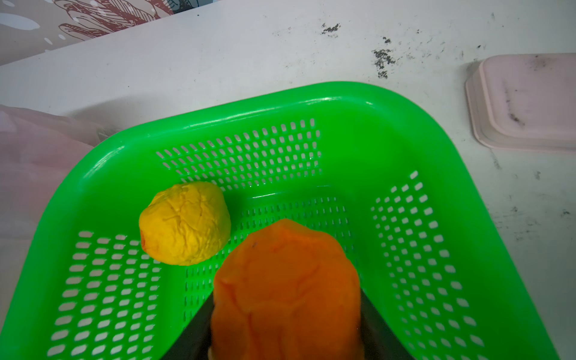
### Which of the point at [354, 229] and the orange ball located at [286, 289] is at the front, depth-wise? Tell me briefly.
The orange ball located at [286, 289] is the nearer one.

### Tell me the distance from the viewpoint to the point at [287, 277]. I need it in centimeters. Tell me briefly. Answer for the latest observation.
Estimated at 7.0 centimetres.

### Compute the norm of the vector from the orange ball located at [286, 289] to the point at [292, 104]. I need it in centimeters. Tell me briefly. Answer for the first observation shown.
It's about 11.0 centimetres.

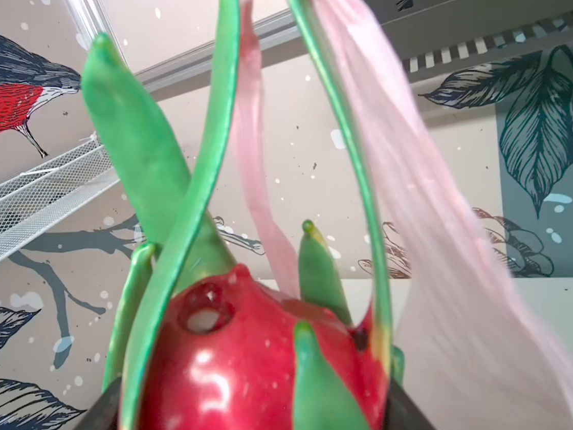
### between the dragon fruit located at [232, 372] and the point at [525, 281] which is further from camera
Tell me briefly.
I think the point at [525, 281].

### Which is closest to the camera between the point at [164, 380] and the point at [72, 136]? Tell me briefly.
The point at [164, 380] is closest.

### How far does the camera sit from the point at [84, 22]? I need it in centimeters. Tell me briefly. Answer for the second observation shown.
Close to 53.2 centimetres.

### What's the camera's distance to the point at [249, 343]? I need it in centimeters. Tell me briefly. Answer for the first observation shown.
The depth is 6.0 centimetres.

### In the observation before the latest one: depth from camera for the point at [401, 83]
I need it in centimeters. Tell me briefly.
24.5 centimetres from the camera.

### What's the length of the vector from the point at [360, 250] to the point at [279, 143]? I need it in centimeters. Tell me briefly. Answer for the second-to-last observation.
My estimate is 11.8 centimetres.

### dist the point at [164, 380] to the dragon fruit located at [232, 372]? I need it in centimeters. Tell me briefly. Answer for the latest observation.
Looks like 1.6 centimetres.

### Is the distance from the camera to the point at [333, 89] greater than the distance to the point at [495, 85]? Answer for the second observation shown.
no

